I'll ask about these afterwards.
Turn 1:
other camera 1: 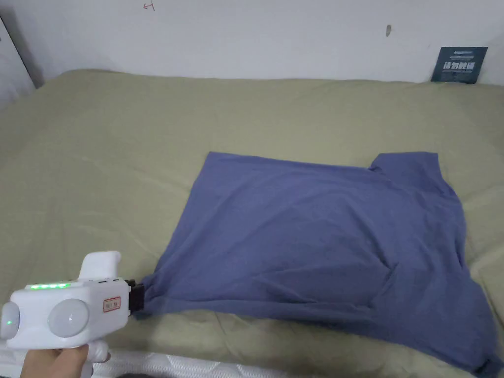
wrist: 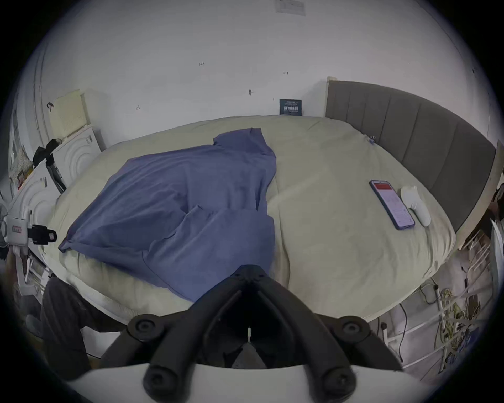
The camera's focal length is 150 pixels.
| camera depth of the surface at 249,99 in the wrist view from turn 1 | 94.7cm |
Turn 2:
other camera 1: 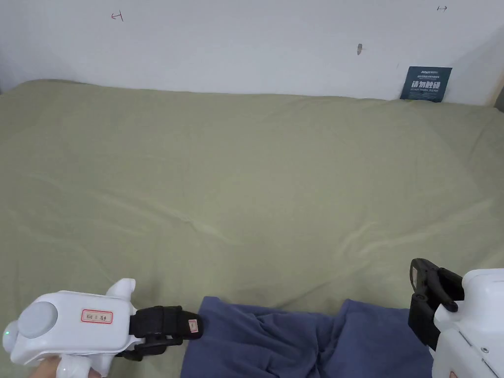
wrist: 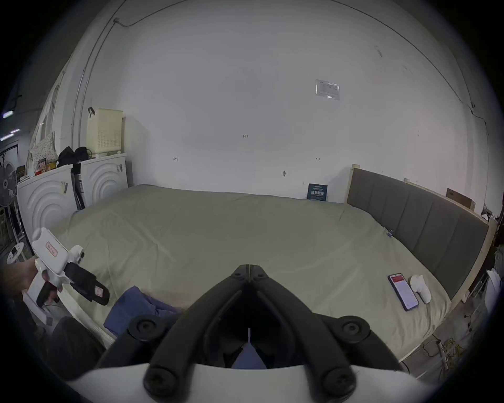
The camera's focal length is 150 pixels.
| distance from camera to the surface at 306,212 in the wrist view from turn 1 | 27.7cm |
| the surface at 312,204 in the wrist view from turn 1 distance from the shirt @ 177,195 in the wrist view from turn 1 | 29.8cm |
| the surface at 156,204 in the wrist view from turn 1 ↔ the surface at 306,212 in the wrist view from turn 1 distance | 32.9cm |
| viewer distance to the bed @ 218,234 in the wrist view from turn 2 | 58.5cm |
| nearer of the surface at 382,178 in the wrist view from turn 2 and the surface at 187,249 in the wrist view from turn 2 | the surface at 187,249 in the wrist view from turn 2 |
